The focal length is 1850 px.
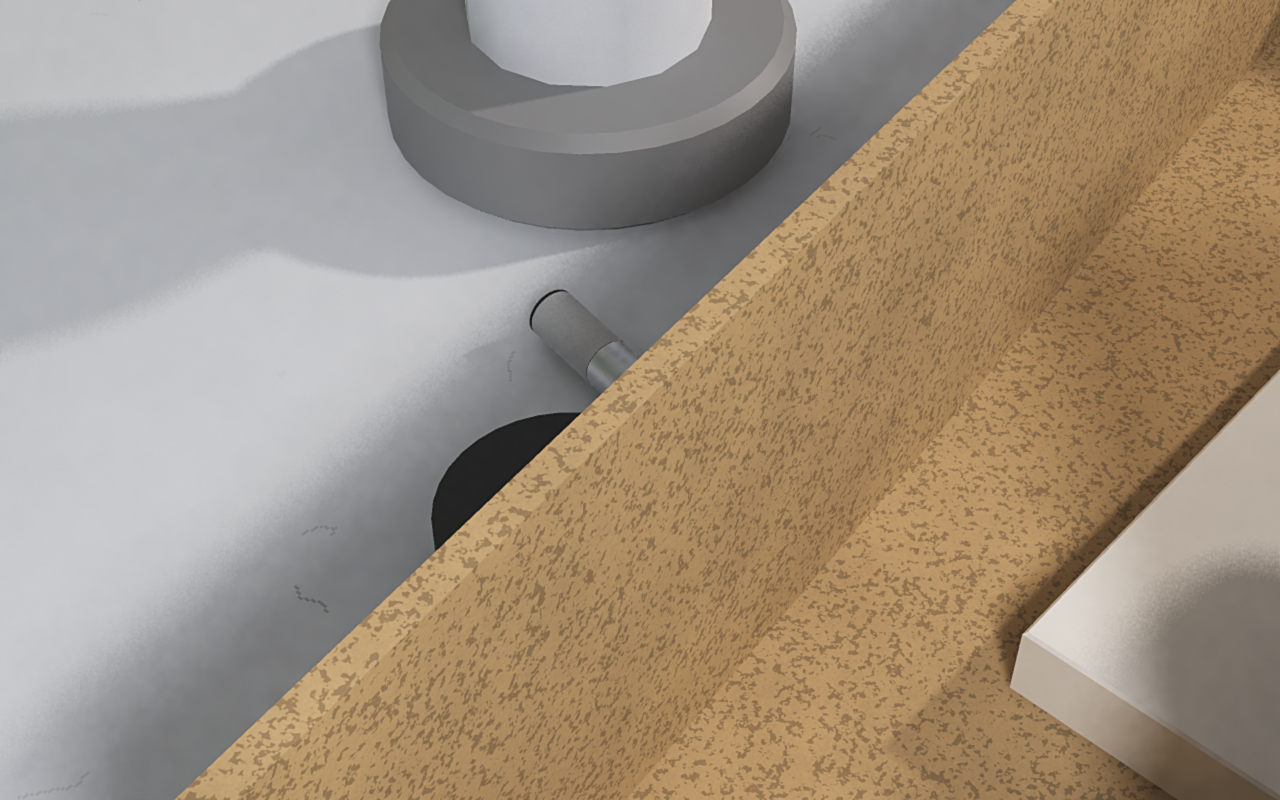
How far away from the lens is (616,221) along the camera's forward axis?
532 millimetres

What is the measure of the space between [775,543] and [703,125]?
15.7cm

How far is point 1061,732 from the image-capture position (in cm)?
41.2

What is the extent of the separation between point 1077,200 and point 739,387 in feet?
0.579

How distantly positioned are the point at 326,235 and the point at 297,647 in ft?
0.490

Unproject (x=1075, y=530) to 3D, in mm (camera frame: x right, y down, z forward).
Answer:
(107, 32, 454)

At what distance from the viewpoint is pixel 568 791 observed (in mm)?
369

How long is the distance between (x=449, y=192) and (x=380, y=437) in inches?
3.74

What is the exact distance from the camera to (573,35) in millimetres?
518

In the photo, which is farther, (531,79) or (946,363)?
(531,79)

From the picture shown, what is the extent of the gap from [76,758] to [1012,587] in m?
0.219

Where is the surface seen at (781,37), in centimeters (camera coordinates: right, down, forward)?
(4.2, -10.7, 54.7)

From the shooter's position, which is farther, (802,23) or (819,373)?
(802,23)

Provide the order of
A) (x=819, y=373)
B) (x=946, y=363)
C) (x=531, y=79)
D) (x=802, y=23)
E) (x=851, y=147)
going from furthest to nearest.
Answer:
(x=802, y=23), (x=851, y=147), (x=531, y=79), (x=946, y=363), (x=819, y=373)

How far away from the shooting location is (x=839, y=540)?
446 mm

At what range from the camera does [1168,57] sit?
50.5 cm

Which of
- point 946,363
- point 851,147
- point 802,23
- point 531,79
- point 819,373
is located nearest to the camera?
point 819,373

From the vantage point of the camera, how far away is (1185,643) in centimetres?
40.3

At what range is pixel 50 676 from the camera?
42.6 cm

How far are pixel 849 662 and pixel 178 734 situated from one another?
0.502 ft

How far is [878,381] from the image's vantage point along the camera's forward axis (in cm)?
41.9

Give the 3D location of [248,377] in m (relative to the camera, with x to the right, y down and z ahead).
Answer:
(-0.105, -0.006, 0.495)
